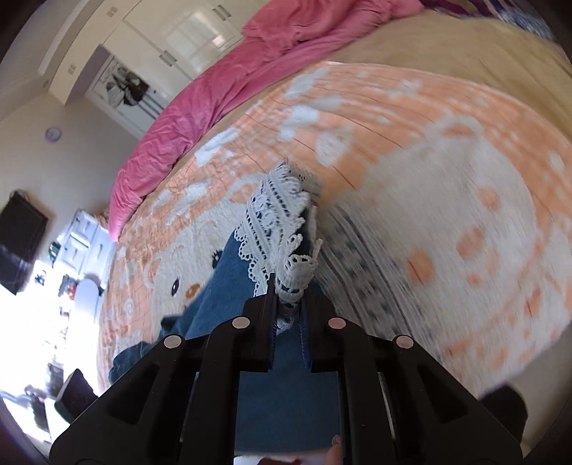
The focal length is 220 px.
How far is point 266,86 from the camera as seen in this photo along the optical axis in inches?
24.26

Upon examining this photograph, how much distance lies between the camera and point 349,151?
0.824 feet

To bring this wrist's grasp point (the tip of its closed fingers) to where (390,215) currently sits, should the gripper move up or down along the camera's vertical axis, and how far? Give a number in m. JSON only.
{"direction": "up", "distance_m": 0.049}

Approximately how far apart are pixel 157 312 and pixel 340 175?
1.260 ft

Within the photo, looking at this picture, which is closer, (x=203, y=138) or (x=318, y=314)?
(x=318, y=314)

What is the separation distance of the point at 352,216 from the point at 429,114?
17.4 centimetres

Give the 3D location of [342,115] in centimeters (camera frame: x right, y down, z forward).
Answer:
(8.6, -17.1, 29.3)

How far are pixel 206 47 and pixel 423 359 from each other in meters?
2.88

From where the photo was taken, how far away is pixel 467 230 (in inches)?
5.01

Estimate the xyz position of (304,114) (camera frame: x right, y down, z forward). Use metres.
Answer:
(0.034, -0.205, 0.359)

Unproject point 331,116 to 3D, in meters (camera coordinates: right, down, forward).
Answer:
(0.071, -0.175, 0.307)

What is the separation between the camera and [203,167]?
51.7 cm

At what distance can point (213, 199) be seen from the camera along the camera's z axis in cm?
40.7

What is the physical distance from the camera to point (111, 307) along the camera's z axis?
0.52 metres

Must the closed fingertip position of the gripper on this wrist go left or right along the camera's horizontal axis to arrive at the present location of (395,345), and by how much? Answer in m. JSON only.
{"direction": "right", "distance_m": 0.039}

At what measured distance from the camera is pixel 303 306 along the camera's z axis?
0.09 m

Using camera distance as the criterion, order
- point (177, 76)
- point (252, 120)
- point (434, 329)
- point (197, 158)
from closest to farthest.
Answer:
point (434, 329), point (252, 120), point (197, 158), point (177, 76)

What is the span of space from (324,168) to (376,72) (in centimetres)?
26.1

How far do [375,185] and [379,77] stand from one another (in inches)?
10.36

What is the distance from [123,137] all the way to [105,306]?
3098mm

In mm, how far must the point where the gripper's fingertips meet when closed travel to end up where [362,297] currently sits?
68

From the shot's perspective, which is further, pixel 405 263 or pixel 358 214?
pixel 358 214

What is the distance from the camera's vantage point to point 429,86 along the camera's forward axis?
22.3 cm

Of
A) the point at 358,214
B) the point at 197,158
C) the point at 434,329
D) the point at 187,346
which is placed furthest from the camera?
the point at 197,158

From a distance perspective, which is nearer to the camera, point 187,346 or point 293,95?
point 187,346

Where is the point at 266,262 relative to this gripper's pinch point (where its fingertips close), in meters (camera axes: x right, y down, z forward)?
(-0.014, -0.014, 0.019)

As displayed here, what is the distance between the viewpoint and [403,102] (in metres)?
0.24
